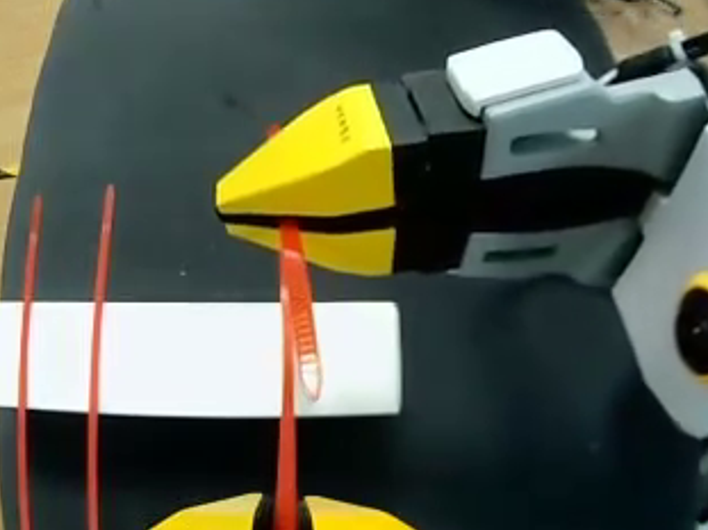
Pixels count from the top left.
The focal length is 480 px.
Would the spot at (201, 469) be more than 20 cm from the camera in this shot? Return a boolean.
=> true
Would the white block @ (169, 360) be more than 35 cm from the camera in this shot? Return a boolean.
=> false
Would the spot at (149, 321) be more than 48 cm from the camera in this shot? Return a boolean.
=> false
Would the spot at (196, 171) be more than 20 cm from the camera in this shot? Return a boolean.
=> true
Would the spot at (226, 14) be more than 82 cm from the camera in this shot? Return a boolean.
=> false
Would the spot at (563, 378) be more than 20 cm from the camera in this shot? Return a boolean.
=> true
